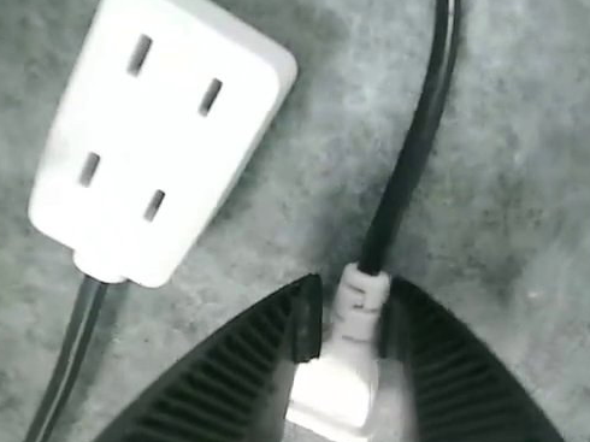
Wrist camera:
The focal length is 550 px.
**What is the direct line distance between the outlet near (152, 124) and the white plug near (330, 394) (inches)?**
2.8

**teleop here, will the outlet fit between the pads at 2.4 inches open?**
Yes

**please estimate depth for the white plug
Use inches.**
4.9

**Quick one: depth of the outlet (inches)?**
3.9

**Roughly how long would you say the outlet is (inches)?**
2.2

